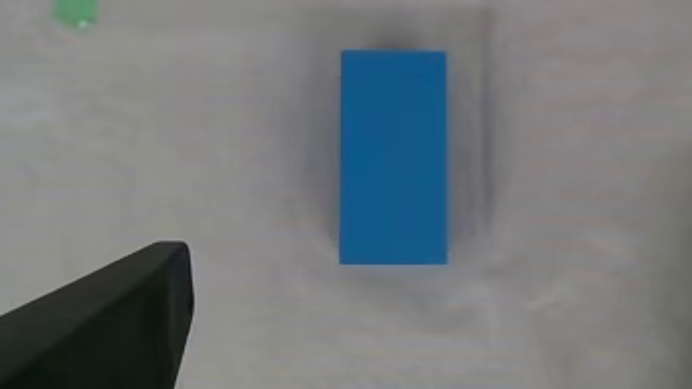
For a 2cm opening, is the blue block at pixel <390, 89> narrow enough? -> no
